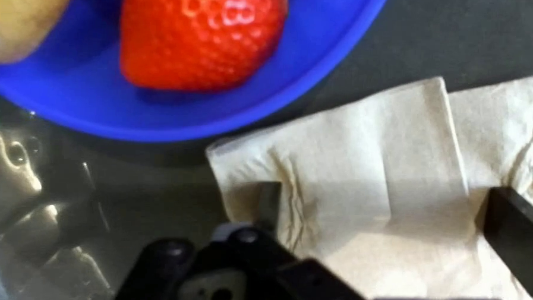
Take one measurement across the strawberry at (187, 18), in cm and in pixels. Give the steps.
True size ≈ 4.2 cm
Endpoints: (121, 18), (285, 18)
Apparent size = 285 − 121 = 164 px
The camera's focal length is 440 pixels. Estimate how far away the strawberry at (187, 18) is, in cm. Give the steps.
Distance from the camera = focal length × true size / apparent size = 440 × 4.2 / 164 = 11.3 cm
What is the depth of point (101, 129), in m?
0.117
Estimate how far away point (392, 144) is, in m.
0.156
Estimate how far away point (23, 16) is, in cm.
10.1
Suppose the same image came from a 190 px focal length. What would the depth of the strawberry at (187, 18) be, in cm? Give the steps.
Distance from the camera = focal length × true size / apparent size = 190 × 4.2 / 164 = 4.9 cm
